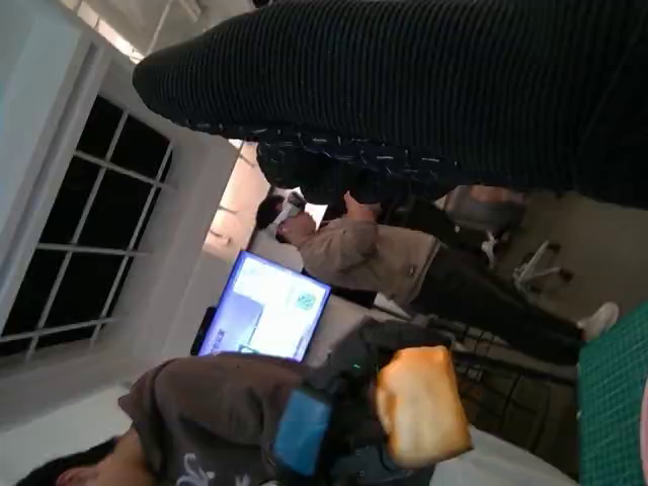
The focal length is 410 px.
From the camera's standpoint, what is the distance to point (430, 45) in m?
0.075

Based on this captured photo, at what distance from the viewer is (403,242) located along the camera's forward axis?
1387 mm

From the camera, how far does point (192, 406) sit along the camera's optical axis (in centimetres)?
61.1

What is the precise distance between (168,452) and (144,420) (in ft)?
0.198

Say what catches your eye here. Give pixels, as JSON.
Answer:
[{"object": "lit monitor", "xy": [265, 315]}]

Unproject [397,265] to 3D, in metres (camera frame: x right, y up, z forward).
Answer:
(0.248, -0.081, 1.361)

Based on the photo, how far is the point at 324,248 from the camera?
4.625ft

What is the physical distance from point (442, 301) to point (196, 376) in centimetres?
94.5

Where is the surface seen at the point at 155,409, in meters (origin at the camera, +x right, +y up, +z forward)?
(-0.260, -0.260, 0.628)

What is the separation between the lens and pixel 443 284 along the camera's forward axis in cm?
135.0

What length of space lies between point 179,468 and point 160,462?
1.30 inches

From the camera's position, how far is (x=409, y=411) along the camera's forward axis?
0.825 feet

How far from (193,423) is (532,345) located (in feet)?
3.853

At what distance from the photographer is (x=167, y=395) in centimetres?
62.1

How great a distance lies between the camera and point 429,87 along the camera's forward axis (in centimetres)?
7.6
